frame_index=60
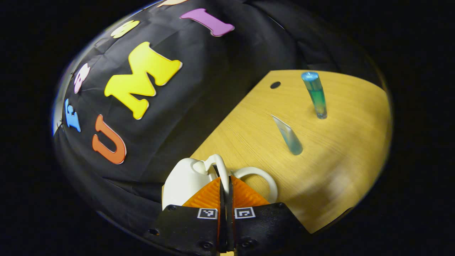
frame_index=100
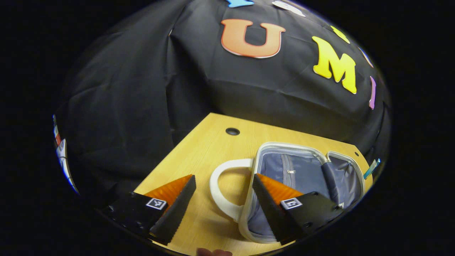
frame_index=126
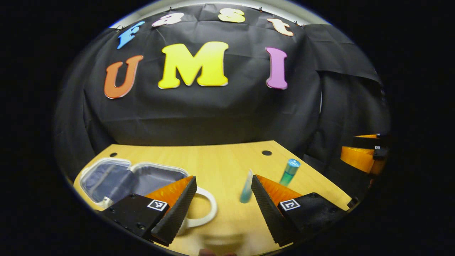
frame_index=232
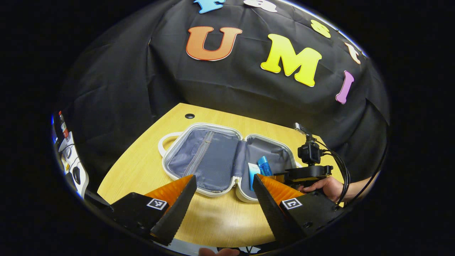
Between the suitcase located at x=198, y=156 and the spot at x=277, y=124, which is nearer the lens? the suitcase located at x=198, y=156
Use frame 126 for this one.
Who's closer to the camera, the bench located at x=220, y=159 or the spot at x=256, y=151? the bench located at x=220, y=159
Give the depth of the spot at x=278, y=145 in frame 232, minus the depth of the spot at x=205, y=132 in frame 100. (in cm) 5.3 centimetres
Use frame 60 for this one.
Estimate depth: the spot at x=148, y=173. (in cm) 51.1 centimetres
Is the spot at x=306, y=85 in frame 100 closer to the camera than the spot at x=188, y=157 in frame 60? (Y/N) Y
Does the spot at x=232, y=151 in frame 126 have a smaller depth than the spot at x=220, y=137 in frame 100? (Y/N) N
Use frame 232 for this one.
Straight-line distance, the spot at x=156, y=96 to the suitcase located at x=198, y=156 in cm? 59.4 centimetres
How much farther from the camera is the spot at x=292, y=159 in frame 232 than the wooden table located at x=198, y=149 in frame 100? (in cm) 8.2 centimetres
